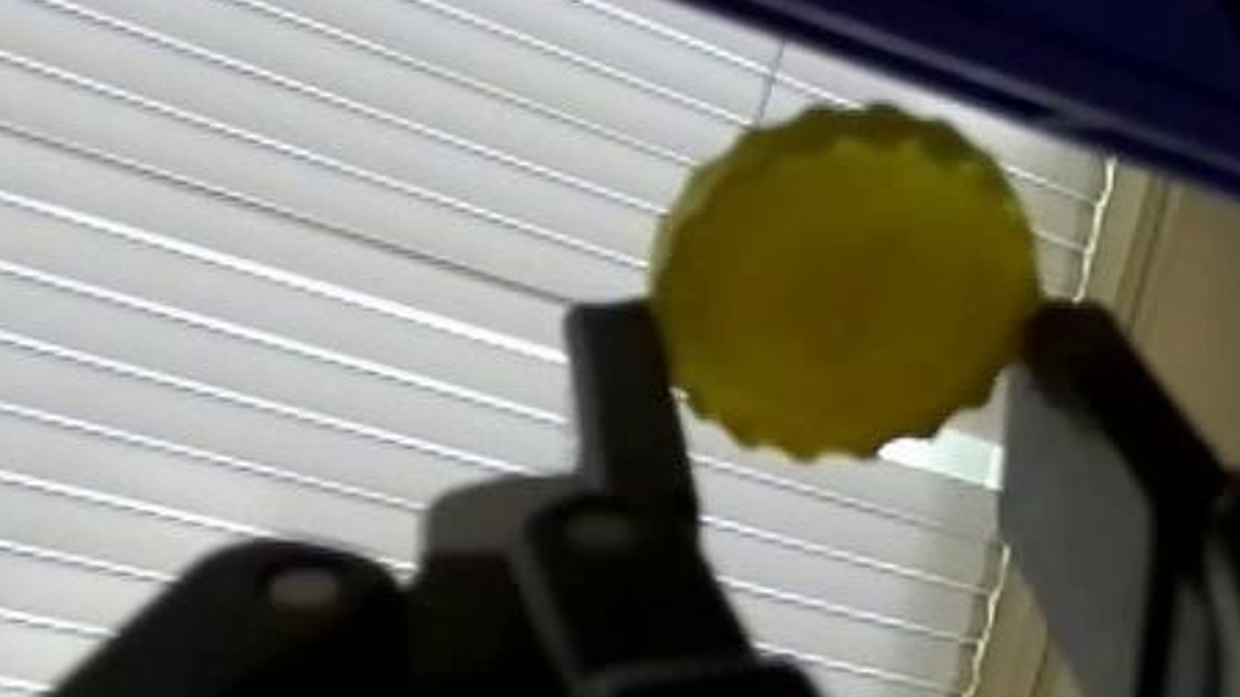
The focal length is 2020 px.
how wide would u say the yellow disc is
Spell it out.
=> three centimetres
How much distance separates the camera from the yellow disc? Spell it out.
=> sixteen centimetres
